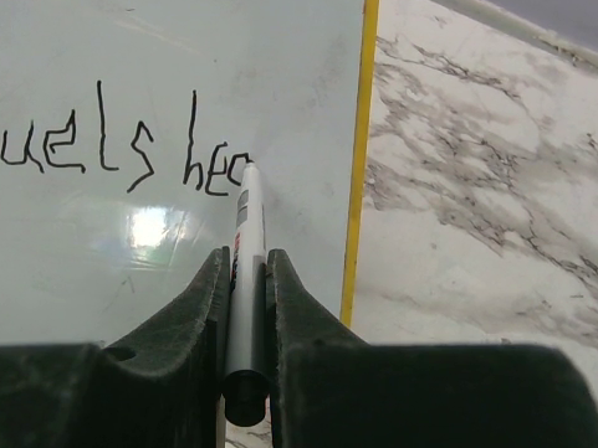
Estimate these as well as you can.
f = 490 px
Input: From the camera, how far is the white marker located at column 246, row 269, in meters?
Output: That's 0.133 meters.
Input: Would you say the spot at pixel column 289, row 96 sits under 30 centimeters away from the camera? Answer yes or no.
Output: Yes.
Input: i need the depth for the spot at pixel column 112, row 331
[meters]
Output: It's 0.245 meters away.
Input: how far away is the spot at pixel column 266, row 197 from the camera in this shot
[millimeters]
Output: 225 millimeters, roughly.
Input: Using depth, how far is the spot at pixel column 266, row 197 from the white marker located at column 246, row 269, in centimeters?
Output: Somewhere around 9.5 centimeters.
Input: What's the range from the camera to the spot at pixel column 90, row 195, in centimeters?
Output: About 21.6 centimeters.
